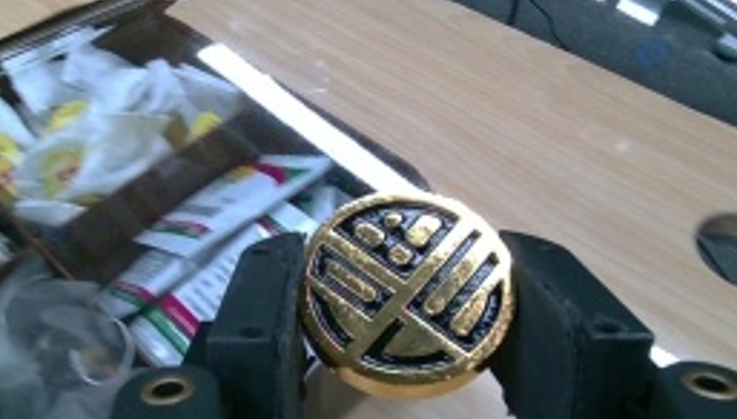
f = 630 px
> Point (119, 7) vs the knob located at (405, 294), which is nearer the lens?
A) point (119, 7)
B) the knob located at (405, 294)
B) the knob located at (405, 294)
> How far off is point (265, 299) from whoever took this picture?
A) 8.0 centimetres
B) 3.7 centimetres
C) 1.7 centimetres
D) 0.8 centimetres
A) 8.0 centimetres
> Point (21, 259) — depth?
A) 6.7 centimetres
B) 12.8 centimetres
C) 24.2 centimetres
C) 24.2 centimetres
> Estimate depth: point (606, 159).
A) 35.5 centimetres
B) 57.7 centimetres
A) 35.5 centimetres
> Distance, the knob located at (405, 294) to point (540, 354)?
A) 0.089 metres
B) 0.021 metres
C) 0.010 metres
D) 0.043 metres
B) 0.021 metres
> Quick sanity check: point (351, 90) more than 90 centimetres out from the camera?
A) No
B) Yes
A) No
